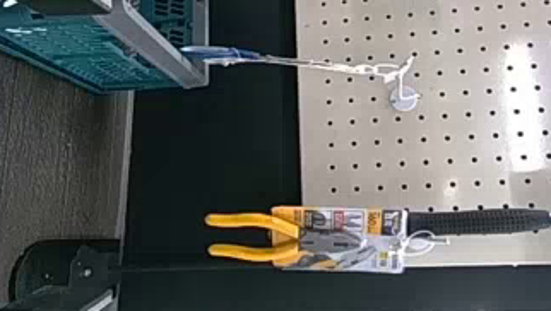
[request] Tell me how far into the scene the spot at pixel <334, 200> sits, measured from the camera. Give it in inches. Roughly is fine. Leave out the unit.
[reply] 18
[request] What depth does the camera see the spot at pixel <225, 142> at (inches)? Roughly is fine. Leave out the unit.
[reply] 21
[request] What's the z-distance of the spot at pixel <122, 180> from the camera (inches)? Roughly is fine. Leave out the unit.
[reply] 21
